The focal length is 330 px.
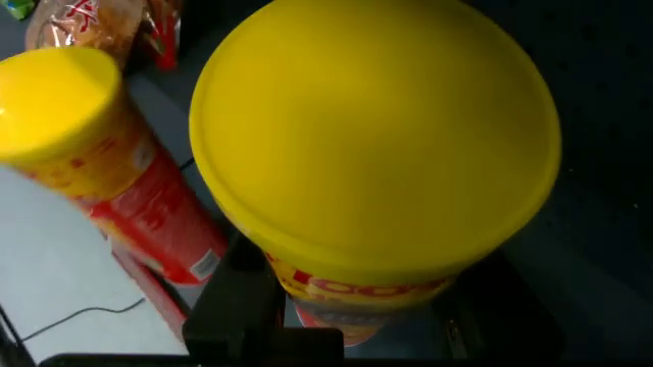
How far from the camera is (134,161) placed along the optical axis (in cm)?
16.6

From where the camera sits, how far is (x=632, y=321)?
0.290 m

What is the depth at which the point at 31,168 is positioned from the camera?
0.443 ft

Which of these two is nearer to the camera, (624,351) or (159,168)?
(159,168)

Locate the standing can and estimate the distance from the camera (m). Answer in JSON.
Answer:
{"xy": [92, 153], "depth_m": 0.144}

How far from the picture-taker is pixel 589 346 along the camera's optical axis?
0.930 ft

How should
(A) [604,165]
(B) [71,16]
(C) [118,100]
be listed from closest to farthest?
(C) [118,100] < (A) [604,165] < (B) [71,16]

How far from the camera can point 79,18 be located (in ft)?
1.286

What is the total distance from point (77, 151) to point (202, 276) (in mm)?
172

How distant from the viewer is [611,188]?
25.7 centimetres

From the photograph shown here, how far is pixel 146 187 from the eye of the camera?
0.597 feet

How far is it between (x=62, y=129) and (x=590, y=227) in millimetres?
377

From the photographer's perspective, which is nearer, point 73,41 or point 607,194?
point 607,194

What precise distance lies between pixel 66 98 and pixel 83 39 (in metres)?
0.341

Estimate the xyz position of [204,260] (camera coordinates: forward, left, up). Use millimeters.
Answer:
(272, 96, -60)

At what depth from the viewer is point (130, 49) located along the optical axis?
431mm

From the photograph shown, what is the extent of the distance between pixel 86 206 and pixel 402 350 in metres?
0.250

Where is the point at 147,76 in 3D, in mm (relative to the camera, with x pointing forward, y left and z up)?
(464, 243, 152)
